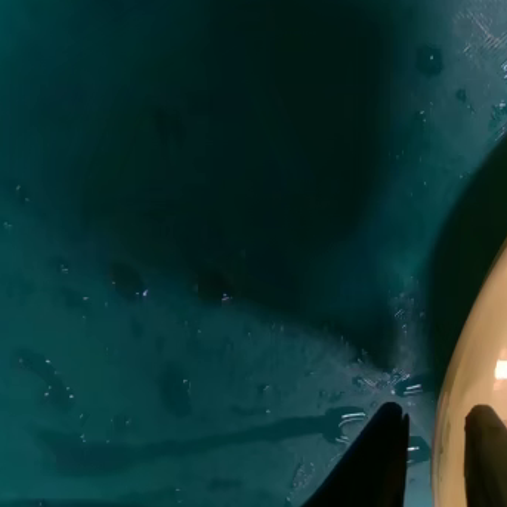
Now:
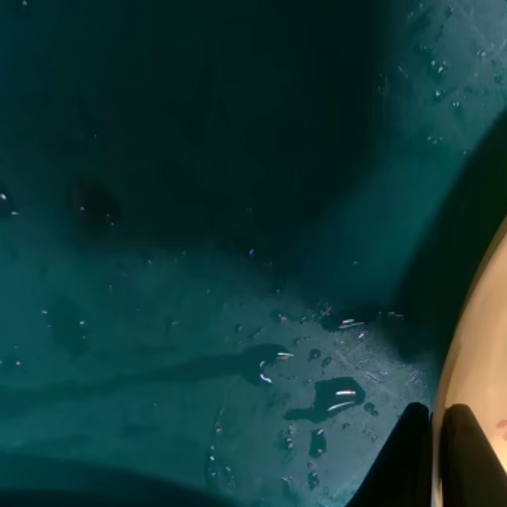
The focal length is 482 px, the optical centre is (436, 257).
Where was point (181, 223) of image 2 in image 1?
[281, 303]
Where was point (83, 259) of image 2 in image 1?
[195, 333]
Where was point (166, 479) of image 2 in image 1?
out of view
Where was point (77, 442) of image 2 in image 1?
[171, 494]
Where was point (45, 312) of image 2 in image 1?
[157, 379]
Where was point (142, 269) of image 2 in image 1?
[244, 342]
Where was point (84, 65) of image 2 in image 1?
[215, 175]
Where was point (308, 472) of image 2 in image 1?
out of view
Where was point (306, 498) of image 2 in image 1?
out of view
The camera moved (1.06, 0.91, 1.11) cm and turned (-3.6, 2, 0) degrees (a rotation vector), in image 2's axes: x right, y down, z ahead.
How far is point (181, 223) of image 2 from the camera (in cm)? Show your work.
In image 1: (281, 303)
Lens distortion: small
Without the rotation = (281, 303) rotated by (3.6, -2, 0) degrees = (263, 273)
Shift in x = 263 - 181 = 82 px
Pixels from centre = 263 - 436 = -173 px
Depth = (focal length × move right - pixels from centre × move ahead) / shift = (482 × 1.06 - (-173) × 1.11) / 82 = (510.92 - (-192.03)) / 82 = 702.95 / 82 = 8.6 cm
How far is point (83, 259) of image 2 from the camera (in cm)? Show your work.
In image 1: (195, 333)
Lens distortion: too large to triangulate
Depth ≈ 8.5 cm
